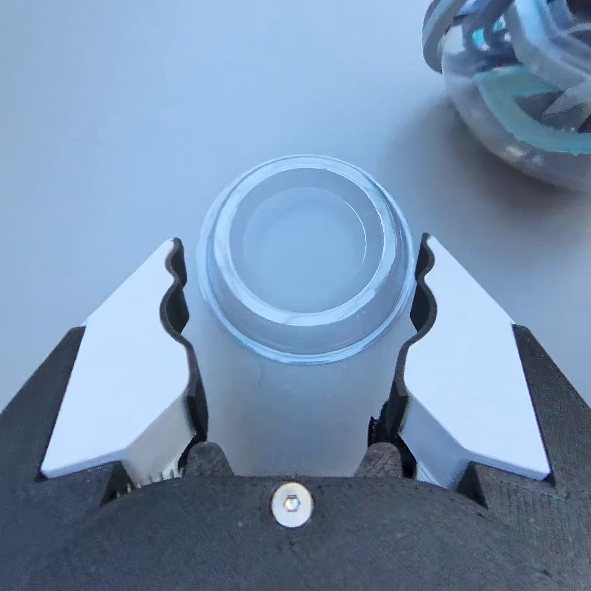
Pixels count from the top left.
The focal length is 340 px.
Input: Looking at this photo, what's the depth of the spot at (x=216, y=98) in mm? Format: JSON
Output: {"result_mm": 198}
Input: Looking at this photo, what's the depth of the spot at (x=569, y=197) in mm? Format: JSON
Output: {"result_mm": 177}
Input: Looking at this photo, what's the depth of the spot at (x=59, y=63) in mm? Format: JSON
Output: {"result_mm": 208}
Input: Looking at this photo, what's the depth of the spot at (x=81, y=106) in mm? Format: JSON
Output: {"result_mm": 201}
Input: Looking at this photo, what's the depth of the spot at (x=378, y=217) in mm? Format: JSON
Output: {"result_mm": 161}
